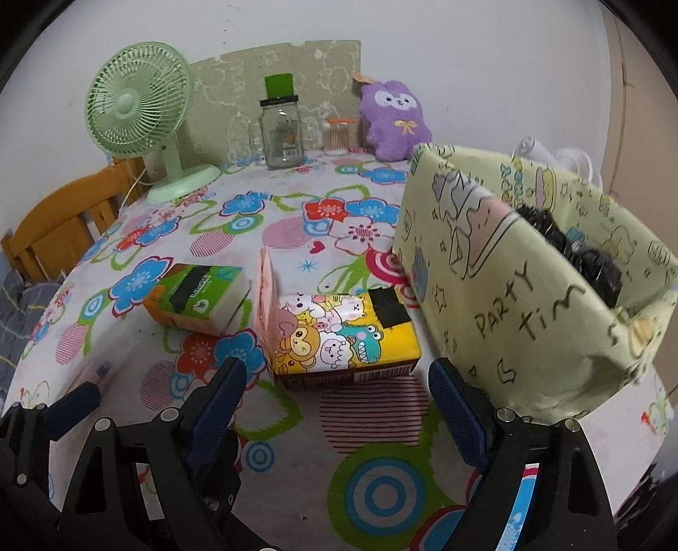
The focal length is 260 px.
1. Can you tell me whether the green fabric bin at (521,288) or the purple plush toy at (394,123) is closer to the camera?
green fabric bin
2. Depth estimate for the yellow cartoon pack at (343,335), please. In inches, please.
5.2
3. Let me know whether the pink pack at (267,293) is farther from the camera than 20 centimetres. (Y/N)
N.
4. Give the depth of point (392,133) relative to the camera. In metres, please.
0.423
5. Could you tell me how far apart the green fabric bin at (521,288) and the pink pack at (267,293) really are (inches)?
4.7
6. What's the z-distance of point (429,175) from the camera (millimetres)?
124
